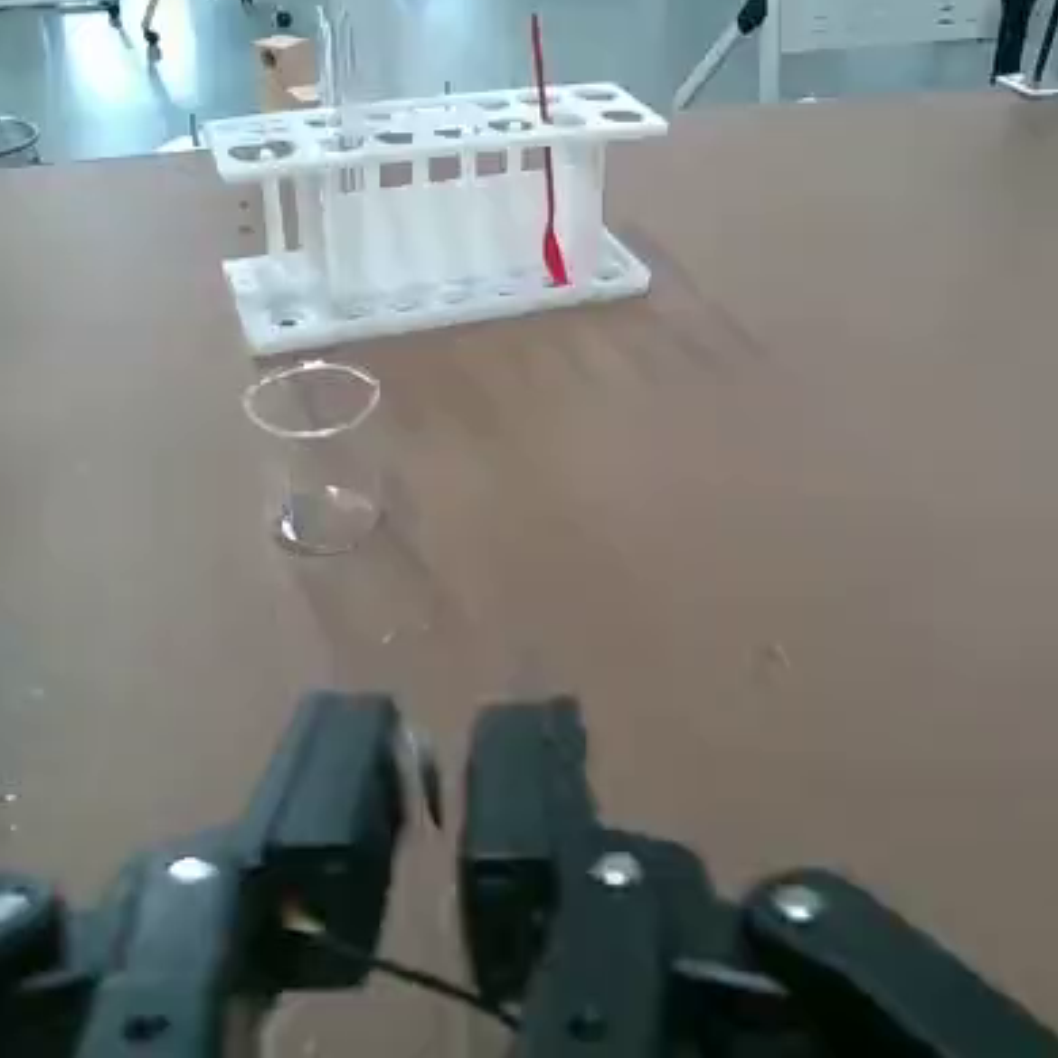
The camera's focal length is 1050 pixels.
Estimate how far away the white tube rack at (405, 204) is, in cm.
52.7
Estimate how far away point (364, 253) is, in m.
0.530
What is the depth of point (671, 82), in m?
3.424
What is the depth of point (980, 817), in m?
0.306
